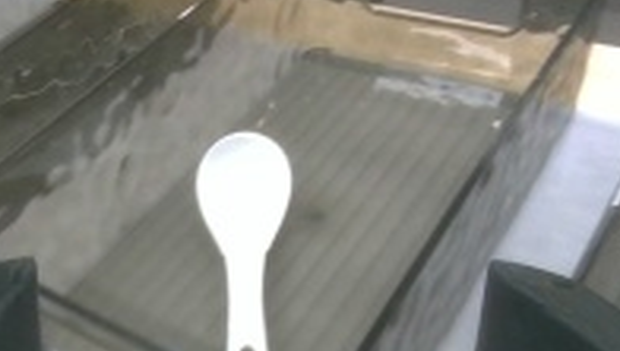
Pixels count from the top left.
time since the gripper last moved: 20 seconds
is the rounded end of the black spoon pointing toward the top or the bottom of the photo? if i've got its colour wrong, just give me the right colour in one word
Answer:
white
I'm trying to figure out if the spot at (352, 83) or the spot at (457, 301) is closer to the camera. Which?
Answer:
The spot at (457, 301)
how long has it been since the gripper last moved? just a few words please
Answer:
20 seconds
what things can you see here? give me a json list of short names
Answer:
["spoon", "see-through container", "gripper fingers"]
For the spot at (226, 4) and the spot at (39, 226), how much farther from the camera is the first?
Answer:
7.8 centimetres
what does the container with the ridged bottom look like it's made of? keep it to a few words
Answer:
clear, smoky plastic
